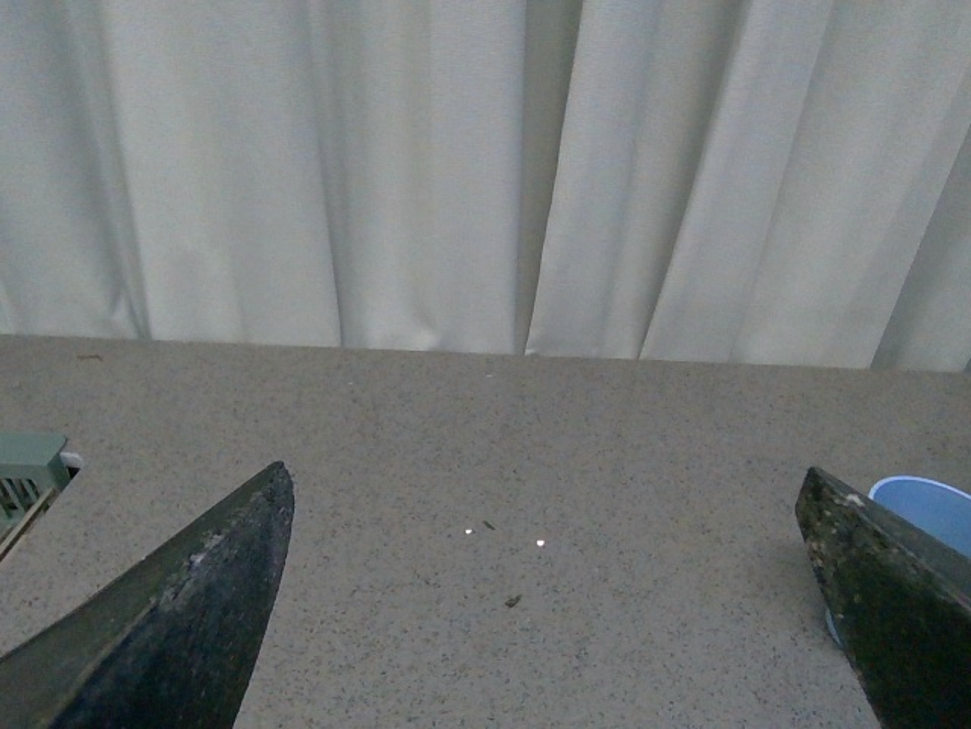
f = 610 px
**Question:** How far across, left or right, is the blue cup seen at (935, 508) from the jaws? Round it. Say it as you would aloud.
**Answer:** Twenty-seven centimetres right.

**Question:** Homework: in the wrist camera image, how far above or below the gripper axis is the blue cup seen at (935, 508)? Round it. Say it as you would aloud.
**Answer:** Nineteen centimetres down.

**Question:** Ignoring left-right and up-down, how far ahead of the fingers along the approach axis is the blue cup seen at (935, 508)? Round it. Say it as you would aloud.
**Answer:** Twenty centimetres.

